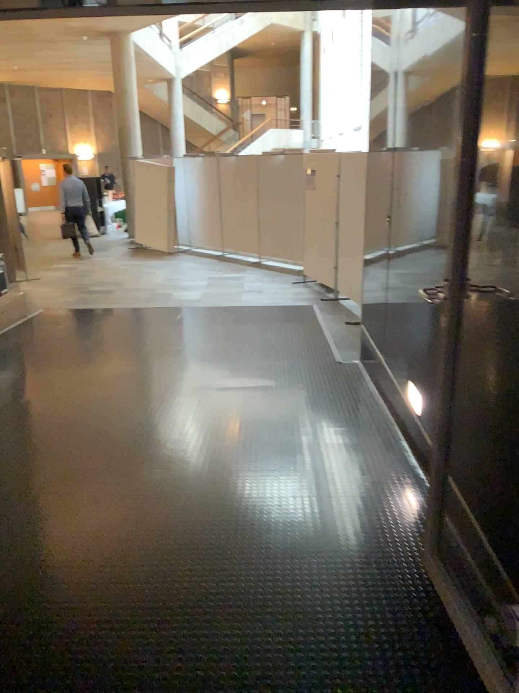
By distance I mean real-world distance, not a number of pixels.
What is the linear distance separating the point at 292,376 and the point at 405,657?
2.92m

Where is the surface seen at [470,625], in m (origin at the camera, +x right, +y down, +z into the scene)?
(0.64, 0.85, 1.76)

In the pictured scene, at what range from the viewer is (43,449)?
3.40m

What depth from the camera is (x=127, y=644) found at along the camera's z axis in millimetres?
1899

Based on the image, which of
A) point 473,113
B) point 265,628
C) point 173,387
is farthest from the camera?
point 173,387

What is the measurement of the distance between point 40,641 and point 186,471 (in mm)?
1258

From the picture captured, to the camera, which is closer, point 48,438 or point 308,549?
point 308,549

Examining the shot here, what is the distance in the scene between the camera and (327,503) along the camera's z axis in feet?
9.00

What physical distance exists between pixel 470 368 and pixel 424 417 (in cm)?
33

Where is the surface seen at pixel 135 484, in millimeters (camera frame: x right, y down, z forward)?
(-639, 713, 2947)

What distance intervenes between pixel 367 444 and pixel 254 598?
58.7 inches

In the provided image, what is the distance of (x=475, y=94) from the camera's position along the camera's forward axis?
5.39 ft

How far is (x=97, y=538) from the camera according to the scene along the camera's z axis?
97.7 inches

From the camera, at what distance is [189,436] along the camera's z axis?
140 inches

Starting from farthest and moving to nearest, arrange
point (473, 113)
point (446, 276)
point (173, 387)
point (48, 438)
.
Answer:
1. point (173, 387)
2. point (48, 438)
3. point (446, 276)
4. point (473, 113)

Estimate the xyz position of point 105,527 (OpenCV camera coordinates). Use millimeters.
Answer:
(-687, 811, 2562)

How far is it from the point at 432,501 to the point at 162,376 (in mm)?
2990

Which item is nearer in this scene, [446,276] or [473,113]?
[473,113]

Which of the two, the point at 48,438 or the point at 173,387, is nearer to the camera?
the point at 48,438

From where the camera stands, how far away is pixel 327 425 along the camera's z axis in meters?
3.68

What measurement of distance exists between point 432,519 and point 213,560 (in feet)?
2.89

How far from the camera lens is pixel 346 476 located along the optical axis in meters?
3.01

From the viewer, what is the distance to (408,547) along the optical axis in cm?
239
